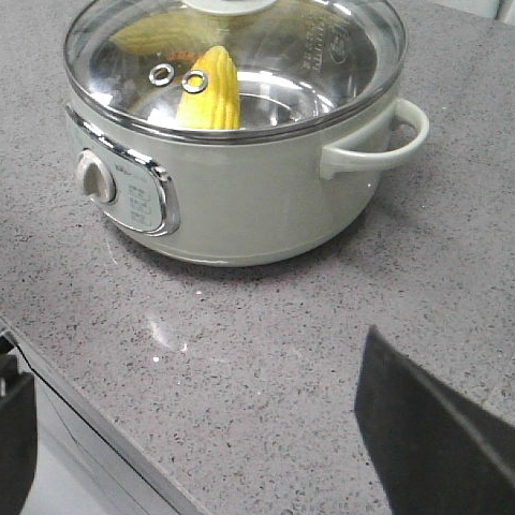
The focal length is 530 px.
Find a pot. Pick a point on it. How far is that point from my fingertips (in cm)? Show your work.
Where the fingertips would meet: at (195, 390), depth ~ 11.7 cm
Pot: at (250, 204), depth ~ 34.0 cm
Forward = object depth - fingertip depth = 34.0 - 11.7 = 22.3 cm
Right of the fingertips ~ 4.1 cm
Down from the fingertips ~ -5.8 cm
Straight-line distance = sqrt(forward**2 + right**2 + down**2) = sqrt(22.3**2 + 4.1**2 + (-5.8)**2) = 23.4 cm
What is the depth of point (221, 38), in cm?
47.1
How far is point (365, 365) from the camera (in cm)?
11.0
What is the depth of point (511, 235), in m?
0.420
